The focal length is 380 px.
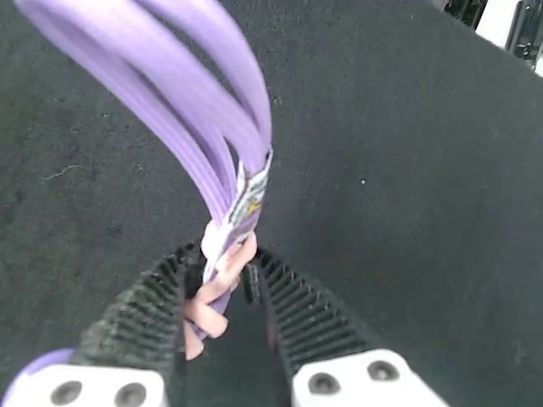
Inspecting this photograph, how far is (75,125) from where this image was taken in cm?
16.5

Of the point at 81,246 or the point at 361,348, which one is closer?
the point at 361,348

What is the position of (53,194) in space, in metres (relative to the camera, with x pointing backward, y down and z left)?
(-0.164, -0.004, 0.096)

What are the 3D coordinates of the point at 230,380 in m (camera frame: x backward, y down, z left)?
(-0.171, 0.079, 0.021)

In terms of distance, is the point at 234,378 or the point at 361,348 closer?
the point at 361,348

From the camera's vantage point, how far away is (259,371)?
0.570ft

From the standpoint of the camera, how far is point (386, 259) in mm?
187

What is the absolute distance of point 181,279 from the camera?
10.9 centimetres

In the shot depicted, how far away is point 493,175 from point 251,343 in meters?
0.149

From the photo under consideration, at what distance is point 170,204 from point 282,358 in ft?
0.331

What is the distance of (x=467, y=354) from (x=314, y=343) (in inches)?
5.55

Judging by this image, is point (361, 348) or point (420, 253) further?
point (420, 253)

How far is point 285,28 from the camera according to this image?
0.186m

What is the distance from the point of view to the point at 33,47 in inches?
6.50

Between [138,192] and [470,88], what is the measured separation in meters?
0.174

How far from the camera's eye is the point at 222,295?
120 mm

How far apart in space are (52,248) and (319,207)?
0.387 ft

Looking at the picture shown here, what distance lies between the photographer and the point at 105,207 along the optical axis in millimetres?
167

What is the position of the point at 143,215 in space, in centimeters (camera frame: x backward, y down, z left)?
(-16.8, 0.5, 5.9)

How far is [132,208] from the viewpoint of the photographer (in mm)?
168

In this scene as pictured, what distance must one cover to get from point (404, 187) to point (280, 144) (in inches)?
2.56
